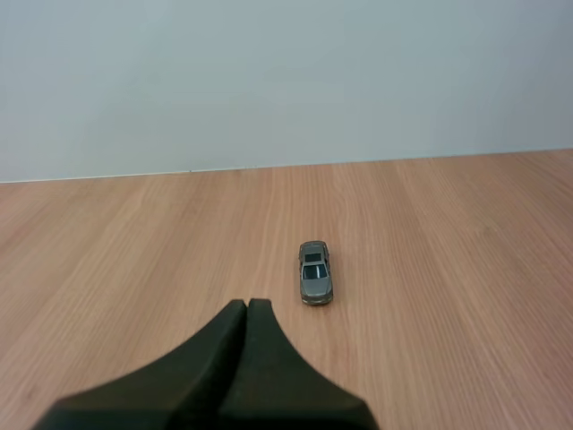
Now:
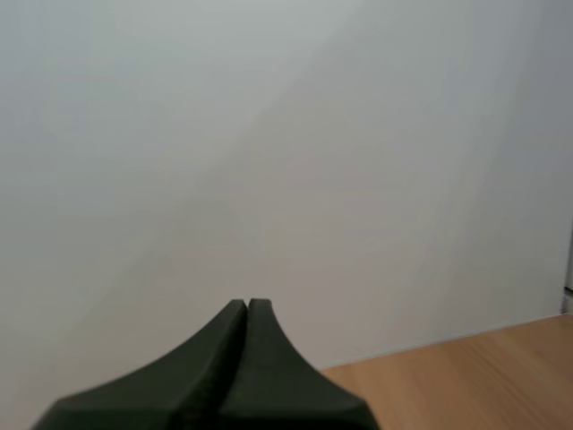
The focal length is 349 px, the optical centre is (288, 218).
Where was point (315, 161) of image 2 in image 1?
out of view
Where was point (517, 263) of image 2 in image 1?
out of view
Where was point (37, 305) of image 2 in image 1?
[91, 52]
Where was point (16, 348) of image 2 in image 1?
[76, 100]
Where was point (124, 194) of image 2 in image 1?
out of view
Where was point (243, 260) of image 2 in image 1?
[295, 18]
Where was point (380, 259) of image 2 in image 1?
[447, 37]
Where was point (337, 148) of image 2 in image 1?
out of view
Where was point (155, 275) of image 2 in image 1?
[203, 28]
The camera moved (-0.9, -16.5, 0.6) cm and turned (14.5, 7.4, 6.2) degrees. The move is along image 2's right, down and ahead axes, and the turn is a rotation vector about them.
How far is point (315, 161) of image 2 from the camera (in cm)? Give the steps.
Match in image 1: out of view, so can't triangulate
Depth ≈ 38.1 cm
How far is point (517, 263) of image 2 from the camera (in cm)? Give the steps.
Match in image 1: out of view, so can't triangulate
Depth ≈ 46.8 cm
